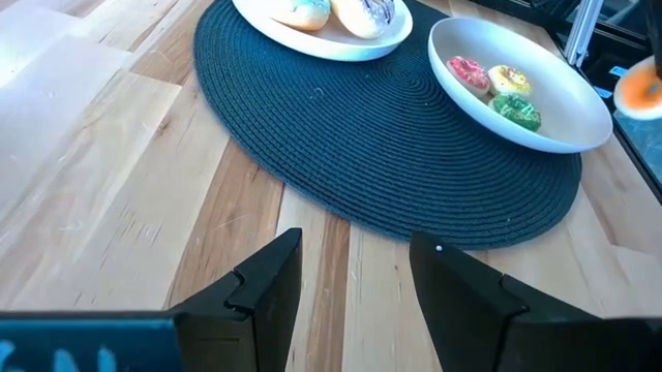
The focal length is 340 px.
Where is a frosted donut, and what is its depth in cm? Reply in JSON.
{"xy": [366, 19], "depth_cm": 32.3}
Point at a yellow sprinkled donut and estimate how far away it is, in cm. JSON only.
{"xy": [509, 81], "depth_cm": 34.0}
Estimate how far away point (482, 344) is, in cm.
6.8
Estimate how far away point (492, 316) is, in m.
0.07
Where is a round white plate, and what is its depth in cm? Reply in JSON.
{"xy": [575, 129], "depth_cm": 32.4}
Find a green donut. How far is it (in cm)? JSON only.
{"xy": [511, 106], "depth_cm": 31.5}
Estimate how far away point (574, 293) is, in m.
0.23
